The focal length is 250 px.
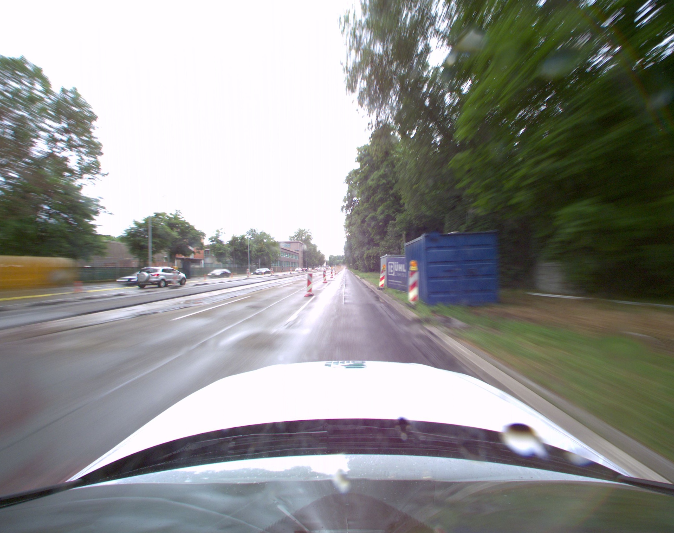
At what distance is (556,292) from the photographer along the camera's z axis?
31.3ft

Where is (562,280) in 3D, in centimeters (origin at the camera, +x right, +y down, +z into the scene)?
(830, 58, 949)

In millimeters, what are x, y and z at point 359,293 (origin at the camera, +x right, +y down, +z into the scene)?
(958, 1568, 13899)

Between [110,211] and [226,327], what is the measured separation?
95.8 ft

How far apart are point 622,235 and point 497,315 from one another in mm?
3400

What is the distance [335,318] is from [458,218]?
937 centimetres

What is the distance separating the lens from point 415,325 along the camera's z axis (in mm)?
6726

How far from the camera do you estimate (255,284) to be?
23.2 m

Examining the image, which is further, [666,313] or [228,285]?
[228,285]

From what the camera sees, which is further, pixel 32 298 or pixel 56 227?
pixel 56 227

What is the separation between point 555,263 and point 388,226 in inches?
724

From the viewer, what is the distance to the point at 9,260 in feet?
66.2

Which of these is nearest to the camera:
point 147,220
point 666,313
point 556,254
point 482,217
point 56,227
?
point 666,313

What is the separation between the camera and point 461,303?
8140 mm

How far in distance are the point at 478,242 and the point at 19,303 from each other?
1918 cm

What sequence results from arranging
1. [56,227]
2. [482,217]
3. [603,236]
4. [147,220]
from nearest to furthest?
1. [603,236]
2. [482,217]
3. [56,227]
4. [147,220]

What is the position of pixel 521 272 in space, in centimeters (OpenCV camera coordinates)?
(801, 32, 1124)

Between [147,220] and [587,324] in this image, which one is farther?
[147,220]

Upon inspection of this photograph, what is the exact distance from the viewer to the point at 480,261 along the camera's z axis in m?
8.24

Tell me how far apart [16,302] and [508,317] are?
1946 cm

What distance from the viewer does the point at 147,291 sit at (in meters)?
15.6

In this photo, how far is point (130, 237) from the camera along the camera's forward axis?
33.4 m

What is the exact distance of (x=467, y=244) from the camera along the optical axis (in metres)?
8.23
